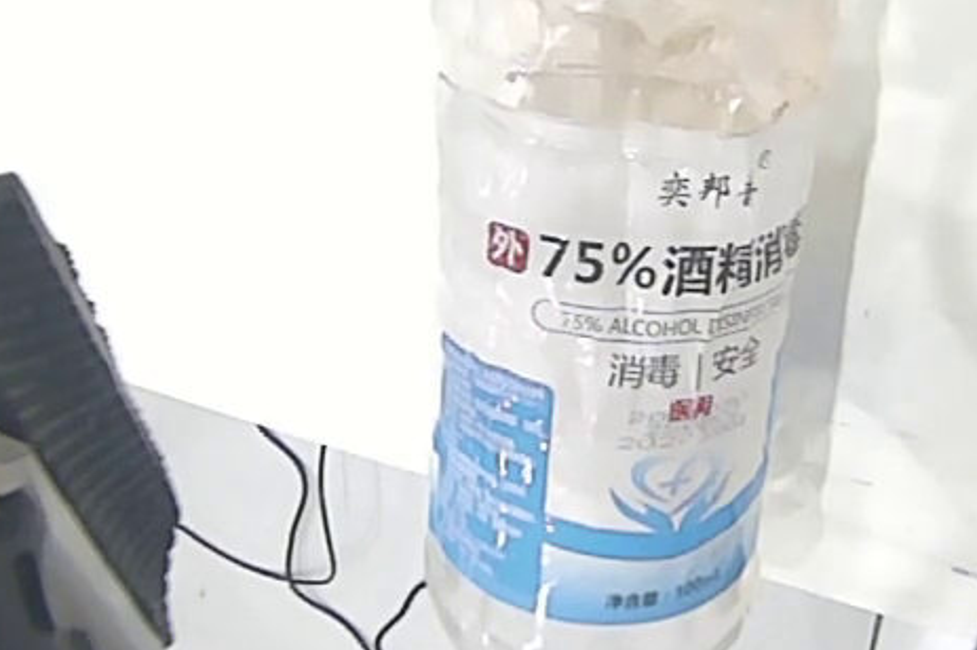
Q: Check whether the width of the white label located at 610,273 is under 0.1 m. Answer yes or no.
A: yes
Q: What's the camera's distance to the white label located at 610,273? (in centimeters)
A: 15.2 cm
